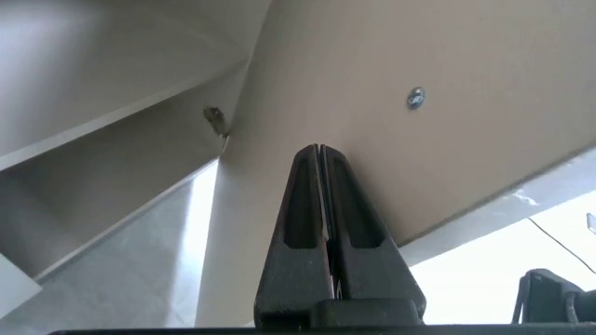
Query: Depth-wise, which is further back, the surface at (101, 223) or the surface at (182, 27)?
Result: the surface at (101, 223)
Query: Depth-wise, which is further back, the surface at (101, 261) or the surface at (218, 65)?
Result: the surface at (101, 261)
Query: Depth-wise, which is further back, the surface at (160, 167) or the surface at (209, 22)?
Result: the surface at (160, 167)
